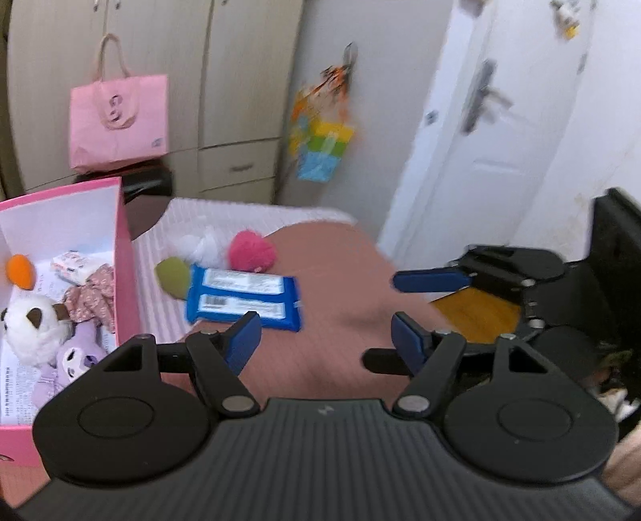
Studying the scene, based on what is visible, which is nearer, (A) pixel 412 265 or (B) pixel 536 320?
(B) pixel 536 320

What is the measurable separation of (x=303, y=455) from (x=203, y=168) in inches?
46.15

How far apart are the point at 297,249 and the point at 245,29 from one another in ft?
2.849

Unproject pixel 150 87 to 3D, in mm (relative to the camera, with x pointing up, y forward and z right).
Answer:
(470, 677, -505)

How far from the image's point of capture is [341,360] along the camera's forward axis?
305mm

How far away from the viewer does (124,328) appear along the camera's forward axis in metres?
0.180

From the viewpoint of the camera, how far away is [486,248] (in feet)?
0.681

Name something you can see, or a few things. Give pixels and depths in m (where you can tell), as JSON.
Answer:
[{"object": "green sponge", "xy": [172, 275], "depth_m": 0.306}, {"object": "purple plush toy", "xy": [76, 355], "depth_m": 0.186}, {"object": "orange egg-shaped sponge", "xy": [21, 271]}, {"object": "white plush toy", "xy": [32, 325]}, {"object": "pink fluffy ball", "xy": [250, 253], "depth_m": 0.360}, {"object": "small white packet", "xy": [70, 263], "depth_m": 0.265}]

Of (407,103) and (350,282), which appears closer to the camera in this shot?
(350,282)

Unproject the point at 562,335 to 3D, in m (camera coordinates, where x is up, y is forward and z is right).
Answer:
(-0.047, 0.119, 0.130)

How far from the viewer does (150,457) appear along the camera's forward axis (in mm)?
39

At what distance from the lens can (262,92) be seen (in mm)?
1015

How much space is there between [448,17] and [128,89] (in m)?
0.862

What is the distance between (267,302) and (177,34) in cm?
90.4

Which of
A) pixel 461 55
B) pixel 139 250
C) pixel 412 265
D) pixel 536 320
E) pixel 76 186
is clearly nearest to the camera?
pixel 536 320

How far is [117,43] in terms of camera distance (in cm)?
57.2

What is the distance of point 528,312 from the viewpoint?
0.143 meters

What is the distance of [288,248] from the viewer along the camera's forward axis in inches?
16.95
